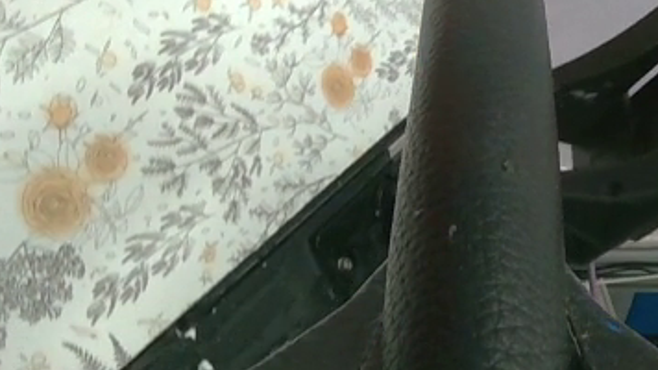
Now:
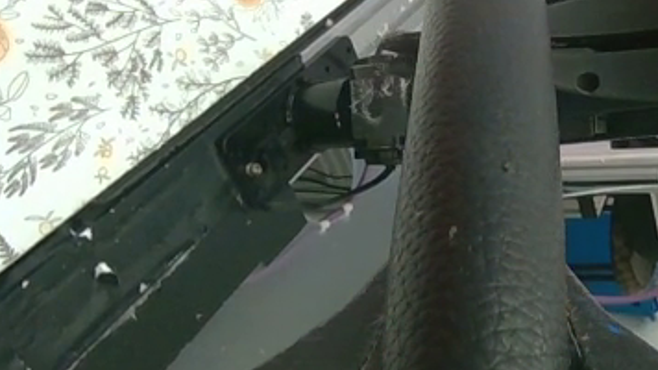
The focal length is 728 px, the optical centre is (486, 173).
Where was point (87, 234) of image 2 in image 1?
[192, 334]
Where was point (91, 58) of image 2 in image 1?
[198, 168]
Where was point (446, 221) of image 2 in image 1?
moved
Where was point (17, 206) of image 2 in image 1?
[130, 311]
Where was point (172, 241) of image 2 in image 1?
[269, 337]
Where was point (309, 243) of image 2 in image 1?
hidden
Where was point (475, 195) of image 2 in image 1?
moved
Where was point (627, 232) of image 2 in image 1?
out of view
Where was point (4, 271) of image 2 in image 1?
out of view
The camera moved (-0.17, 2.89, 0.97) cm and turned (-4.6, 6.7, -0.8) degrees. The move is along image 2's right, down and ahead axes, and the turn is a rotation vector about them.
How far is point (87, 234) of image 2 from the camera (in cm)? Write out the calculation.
In image 1: (192, 334)
Lens distortion: small
Corrected for the turn = (192, 334) rotated by (4.6, -6.7, 0.8) degrees = (91, 276)
Disparity in y = 276 - 234 = 42 px
Pixels from centre = 276 - 173 = 103 px
Depth = (focal length * move down - pixels from centre * move ahead) / disparity = (728 * 2.89 - 103 * 0.97) / 42 = (2103.92 - 99.91) / 42 = 2004.01 / 42 = 47.7 cm
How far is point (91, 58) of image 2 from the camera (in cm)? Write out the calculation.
In image 1: (198, 168)
Lens distortion: small
Corrected for the turn = (198, 168) rotated by (4.6, -6.7, 0.8) degrees = (93, 103)
Disparity in y = 103 - 58 = 45 px
Pixels from centre = 103 - 173 = -70 px
Depth = (focal length * move down - pixels from centre * move ahead) / disparity = (728 * 2.89 - (-70) * 0.97) / 45 = (2103.92 - (-67.9)) / 45 = 2171.82 / 45 = 48.3 cm
